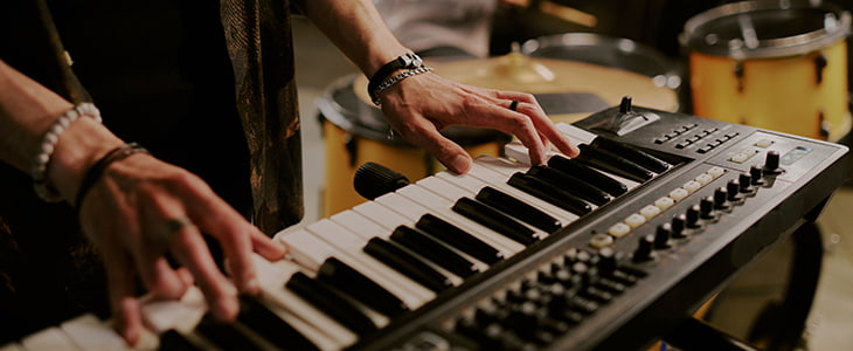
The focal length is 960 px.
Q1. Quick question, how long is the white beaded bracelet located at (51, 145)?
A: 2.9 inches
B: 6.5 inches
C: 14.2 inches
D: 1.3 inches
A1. A

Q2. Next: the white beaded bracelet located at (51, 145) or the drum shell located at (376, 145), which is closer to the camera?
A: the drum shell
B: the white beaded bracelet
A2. B

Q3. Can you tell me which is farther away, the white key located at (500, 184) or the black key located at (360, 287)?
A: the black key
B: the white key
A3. B

